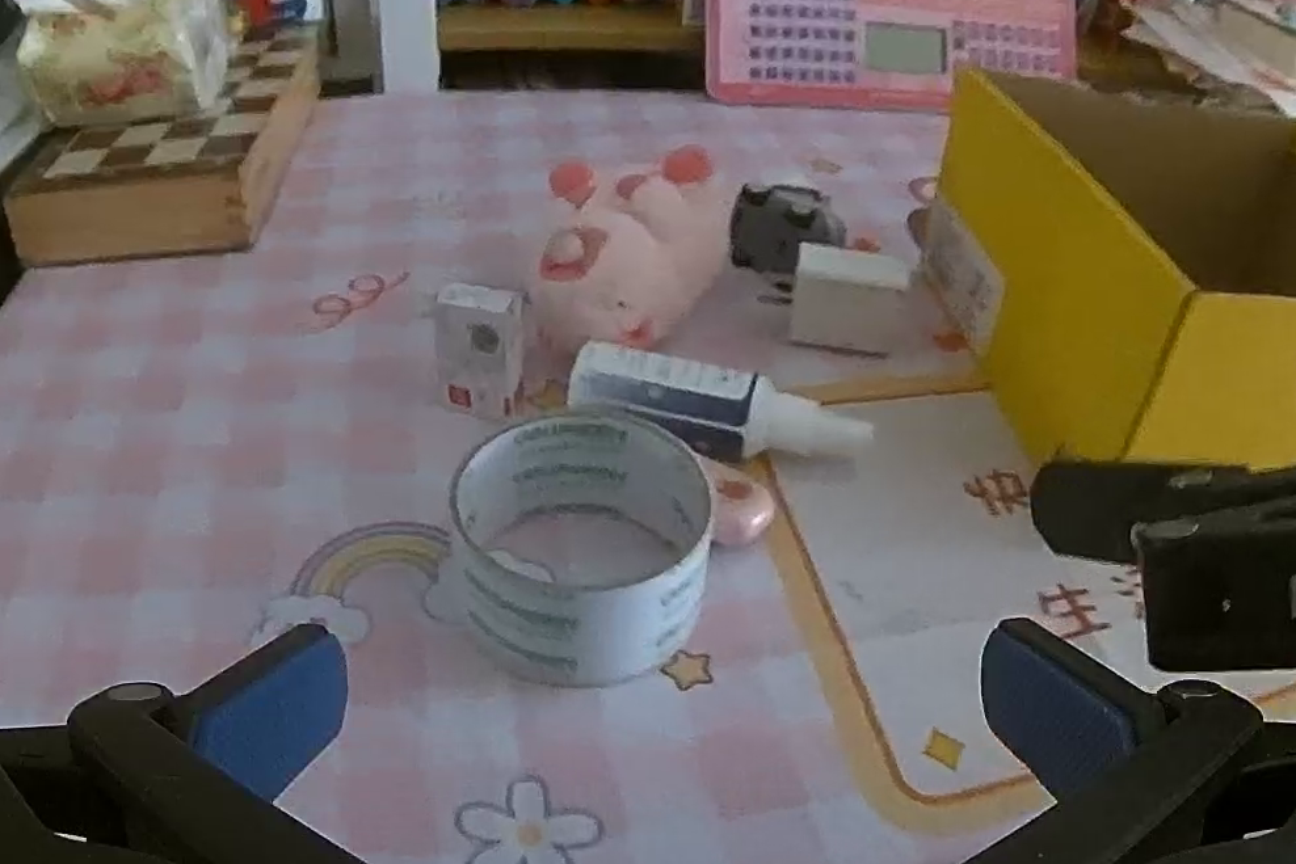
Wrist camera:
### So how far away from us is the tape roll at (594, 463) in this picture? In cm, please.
34.7 centimetres, roughly.

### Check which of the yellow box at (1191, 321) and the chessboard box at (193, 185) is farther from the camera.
It would be the chessboard box.

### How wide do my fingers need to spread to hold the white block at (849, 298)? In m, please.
The white block at (849, 298): about 0.052 metres.

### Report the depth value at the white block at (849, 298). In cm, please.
The depth is 43.6 centimetres.

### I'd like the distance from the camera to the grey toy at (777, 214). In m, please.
Its depth is about 0.484 metres.

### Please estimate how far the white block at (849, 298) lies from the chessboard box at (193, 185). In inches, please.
About 13.4 inches apart.

